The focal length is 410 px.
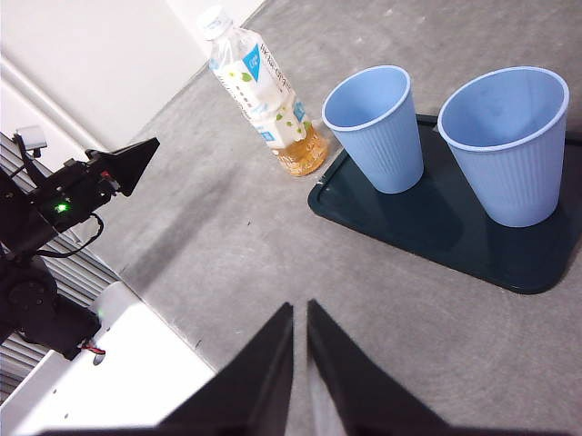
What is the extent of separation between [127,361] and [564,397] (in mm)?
425

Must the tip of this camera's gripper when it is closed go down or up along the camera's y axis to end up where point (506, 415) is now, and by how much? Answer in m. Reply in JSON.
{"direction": "down", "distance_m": 0.102}

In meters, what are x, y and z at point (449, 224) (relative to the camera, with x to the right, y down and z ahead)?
(0.137, 0.007, 0.373)

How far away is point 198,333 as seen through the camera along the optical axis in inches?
17.58

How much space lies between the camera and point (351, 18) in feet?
2.320

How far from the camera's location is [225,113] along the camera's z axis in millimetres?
727

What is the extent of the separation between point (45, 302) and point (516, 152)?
0.481 meters

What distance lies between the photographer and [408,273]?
0.367 metres

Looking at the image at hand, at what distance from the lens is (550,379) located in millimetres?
271

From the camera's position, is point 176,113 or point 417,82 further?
point 176,113

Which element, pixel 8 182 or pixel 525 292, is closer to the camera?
pixel 525 292

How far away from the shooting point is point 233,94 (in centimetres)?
42.6

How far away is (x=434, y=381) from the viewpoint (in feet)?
1.001

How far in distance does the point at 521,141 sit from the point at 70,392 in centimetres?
53.6

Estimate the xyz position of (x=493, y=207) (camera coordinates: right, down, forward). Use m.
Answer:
(0.156, -0.007, 0.329)

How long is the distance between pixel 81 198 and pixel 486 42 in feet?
1.642

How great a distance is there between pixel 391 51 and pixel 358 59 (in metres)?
0.052

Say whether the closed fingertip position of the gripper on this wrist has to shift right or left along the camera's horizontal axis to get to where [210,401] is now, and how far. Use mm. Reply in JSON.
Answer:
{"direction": "left", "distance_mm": 16}

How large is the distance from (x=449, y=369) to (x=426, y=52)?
1.365 feet

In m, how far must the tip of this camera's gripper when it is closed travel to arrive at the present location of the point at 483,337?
0.237

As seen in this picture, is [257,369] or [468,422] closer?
[257,369]

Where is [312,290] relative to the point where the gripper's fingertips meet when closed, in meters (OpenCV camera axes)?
(0.013, 0.044, 0.285)

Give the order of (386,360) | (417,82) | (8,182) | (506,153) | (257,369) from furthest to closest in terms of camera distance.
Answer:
(417,82) → (8,182) → (386,360) → (506,153) → (257,369)

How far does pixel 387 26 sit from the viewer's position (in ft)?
2.074

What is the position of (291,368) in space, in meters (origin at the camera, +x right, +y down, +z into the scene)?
(-0.002, 0.041, 0.110)

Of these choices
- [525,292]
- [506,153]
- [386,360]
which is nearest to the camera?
[506,153]

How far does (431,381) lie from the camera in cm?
30.7
